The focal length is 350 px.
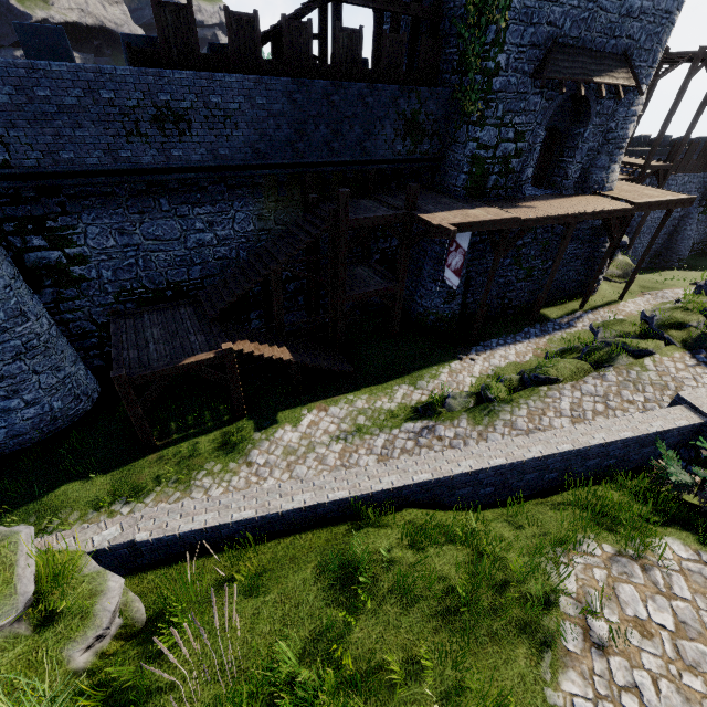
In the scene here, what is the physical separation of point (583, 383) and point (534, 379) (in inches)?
62.1

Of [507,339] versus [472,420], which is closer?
[472,420]

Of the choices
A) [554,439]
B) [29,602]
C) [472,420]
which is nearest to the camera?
[29,602]

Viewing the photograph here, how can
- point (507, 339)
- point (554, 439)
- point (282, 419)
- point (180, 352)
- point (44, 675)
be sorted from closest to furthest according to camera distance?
point (44, 675), point (554, 439), point (180, 352), point (282, 419), point (507, 339)

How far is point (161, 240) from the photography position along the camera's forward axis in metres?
13.3

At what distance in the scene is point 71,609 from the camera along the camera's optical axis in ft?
13.8

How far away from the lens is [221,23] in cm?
7431

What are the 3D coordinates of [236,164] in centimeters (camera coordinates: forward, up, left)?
(1266, 679, 418)

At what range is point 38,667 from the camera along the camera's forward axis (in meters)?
3.82

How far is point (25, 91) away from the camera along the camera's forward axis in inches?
369

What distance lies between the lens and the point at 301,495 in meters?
5.79

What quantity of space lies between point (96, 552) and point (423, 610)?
4.61m

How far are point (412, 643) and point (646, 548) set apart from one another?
3721mm

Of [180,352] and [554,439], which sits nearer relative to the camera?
[554,439]

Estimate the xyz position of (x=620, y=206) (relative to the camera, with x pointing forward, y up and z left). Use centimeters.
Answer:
(1686, 703, -1272)

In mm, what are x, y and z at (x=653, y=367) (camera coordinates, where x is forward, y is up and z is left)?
(12617, -493, -10705)

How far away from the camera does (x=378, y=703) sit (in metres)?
3.87

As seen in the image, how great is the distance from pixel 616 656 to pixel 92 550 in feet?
22.7

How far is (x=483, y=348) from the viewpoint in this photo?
16.9m

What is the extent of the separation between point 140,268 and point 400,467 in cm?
1259

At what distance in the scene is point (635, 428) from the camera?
24.2ft

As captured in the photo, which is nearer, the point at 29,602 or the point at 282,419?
the point at 29,602

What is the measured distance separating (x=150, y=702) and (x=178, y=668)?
1.08ft
